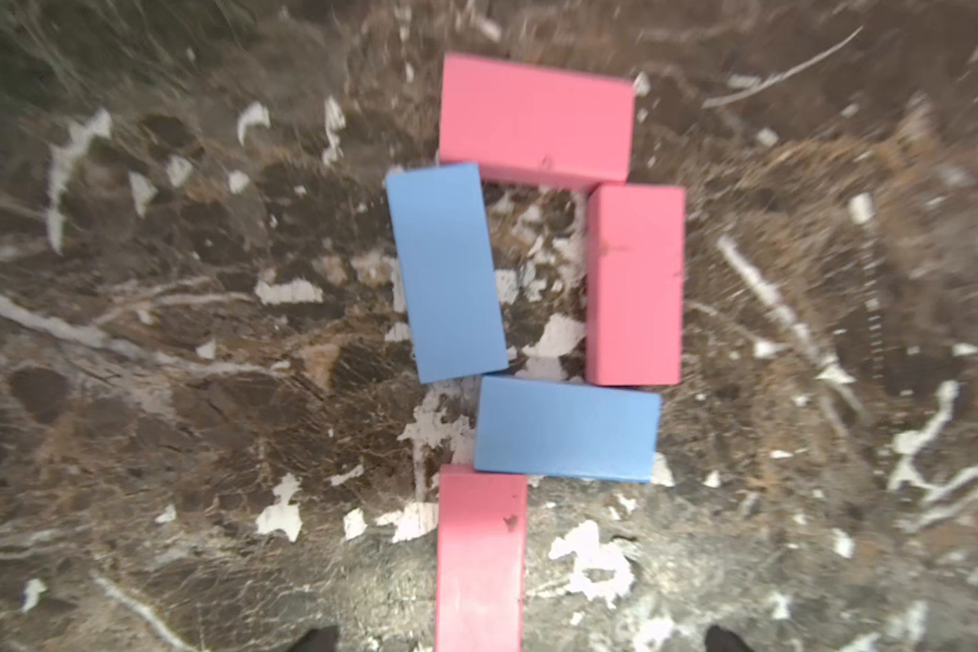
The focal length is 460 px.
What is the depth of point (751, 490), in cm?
17.8
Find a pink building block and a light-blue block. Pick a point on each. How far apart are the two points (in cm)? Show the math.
Pink building block: pixel (481, 500), depth ≈ 15.0 cm
Light-blue block: pixel (435, 199), depth ≈ 14.0 cm
Gap in the image plane ≈ 8.9 cm
Depth gap = 15.0 − 14.0 = 1.0 cm
Straight-line distance = √(gap in the image plane² + depth gap²) = √(8.9² + 1.0²) = 9.0 cm
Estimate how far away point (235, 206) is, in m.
0.147
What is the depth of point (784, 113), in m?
0.167
